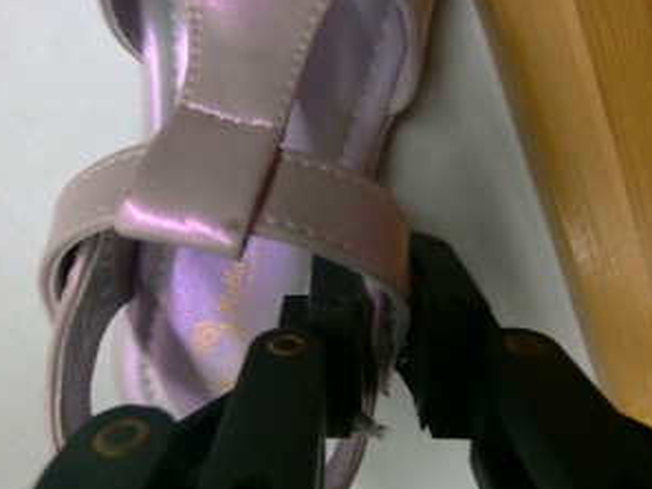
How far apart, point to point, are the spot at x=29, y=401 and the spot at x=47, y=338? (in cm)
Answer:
2.1
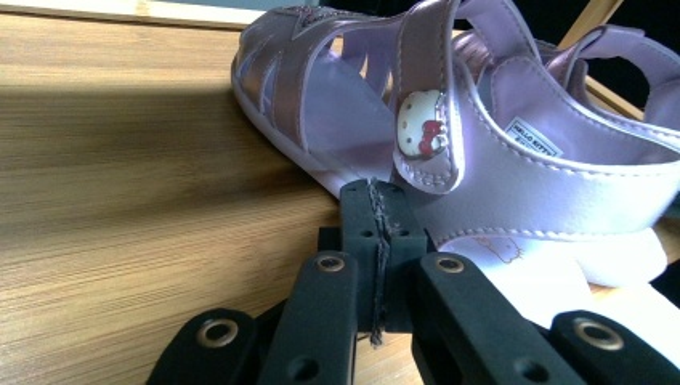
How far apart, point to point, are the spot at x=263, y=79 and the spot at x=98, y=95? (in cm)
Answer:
7.2
